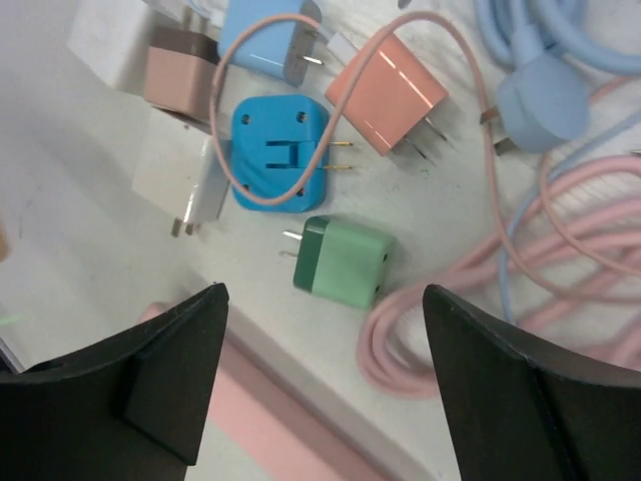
<question>How far is the green plug laterally from where the fingertips are? In cm, please. Use signs: + is right.</question>
<answer>0.9</answer>
<question>What's the horizontal offset of the tan socket cube located at (183, 57) from the tool tip in this view? In cm, please. Use signs: + is right.</question>
<answer>-8.1</answer>
<question>Please report the distance between the lens and the tan socket cube located at (183, 57). In cm, please.</question>
<answer>22.2</answer>
<question>How far in front of the tool tip does the green plug sit along the approach axis, ignoring sideways offset? In cm, please.</question>
<answer>4.3</answer>
